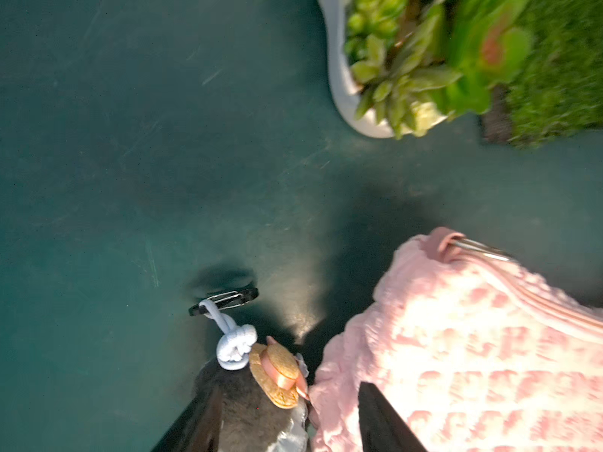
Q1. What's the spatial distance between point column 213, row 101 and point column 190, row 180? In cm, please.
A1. 5.0

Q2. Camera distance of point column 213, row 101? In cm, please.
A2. 16.5

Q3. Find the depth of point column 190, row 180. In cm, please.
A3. 17.0

